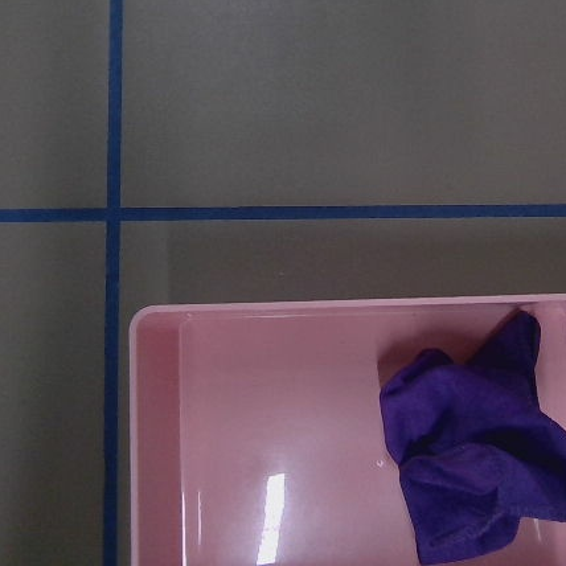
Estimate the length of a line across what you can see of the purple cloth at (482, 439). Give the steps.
Physical size ≈ 11.3 cm
Opposite edges: (400, 469), (548, 416)
Size in pixels = √((548 − 400)² + (469 − 416)²) = 157 px
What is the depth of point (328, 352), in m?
0.47
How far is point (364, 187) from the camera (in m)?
0.48
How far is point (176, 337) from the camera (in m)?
0.45
